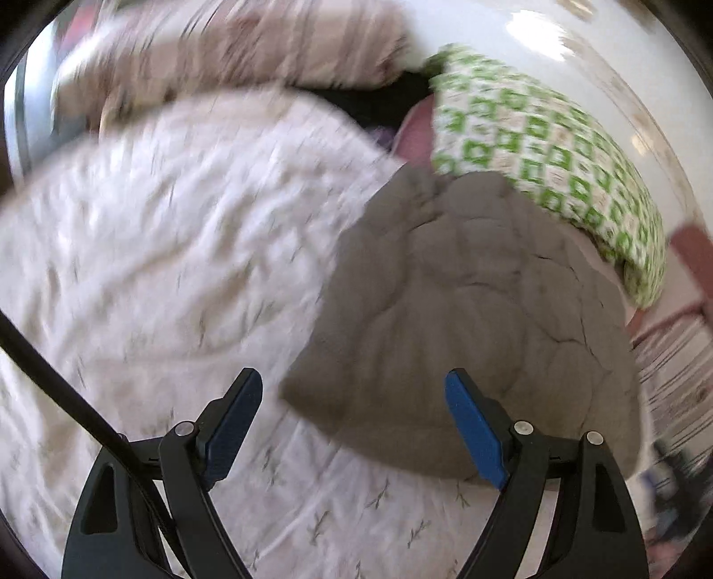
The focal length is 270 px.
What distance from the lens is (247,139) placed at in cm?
34.5

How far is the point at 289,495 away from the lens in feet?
0.47

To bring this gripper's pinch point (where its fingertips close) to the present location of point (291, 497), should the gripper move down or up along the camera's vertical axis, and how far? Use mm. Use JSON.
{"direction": "down", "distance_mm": 97}

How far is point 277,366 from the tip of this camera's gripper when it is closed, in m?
0.09

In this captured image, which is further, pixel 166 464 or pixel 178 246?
pixel 178 246

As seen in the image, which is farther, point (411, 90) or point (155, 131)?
point (411, 90)

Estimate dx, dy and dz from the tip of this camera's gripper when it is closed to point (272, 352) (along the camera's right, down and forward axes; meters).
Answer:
(-0.062, 0.006, 0.067)

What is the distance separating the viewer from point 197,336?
17.6cm

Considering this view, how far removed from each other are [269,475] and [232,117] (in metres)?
0.47

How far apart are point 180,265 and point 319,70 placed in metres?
0.39

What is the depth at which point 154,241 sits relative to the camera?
20.7cm

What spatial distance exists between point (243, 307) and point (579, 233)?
0.58 metres

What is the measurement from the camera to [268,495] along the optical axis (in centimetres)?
13.8

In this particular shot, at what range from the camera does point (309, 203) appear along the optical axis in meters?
0.32

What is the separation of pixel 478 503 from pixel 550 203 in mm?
424

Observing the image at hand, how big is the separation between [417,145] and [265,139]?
252 millimetres

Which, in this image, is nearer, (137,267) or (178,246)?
(137,267)

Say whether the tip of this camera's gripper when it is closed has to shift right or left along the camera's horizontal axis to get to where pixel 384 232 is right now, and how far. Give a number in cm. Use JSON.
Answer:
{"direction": "right", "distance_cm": 2.3}

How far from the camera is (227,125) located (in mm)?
342

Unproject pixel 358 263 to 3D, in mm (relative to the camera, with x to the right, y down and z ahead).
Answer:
(2, -22, 175)

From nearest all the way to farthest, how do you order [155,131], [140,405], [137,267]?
[140,405] < [137,267] < [155,131]

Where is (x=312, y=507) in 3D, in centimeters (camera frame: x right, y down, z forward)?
(-2.8, 14.1, 14.2)

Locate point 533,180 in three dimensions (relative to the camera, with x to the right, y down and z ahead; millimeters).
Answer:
(278, -182, 332)

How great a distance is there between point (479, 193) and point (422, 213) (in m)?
0.08

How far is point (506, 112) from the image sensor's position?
1.010 feet

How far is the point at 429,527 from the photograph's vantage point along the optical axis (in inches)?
5.93

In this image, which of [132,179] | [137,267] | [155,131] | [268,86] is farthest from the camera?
[268,86]
